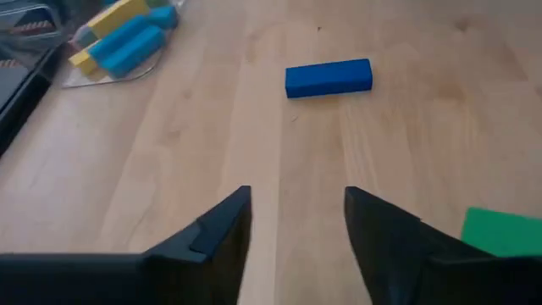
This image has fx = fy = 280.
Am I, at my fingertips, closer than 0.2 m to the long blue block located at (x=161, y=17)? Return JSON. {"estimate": false}
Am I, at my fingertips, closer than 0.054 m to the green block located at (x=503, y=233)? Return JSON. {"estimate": false}
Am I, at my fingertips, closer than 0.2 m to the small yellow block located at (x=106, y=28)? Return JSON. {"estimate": false}
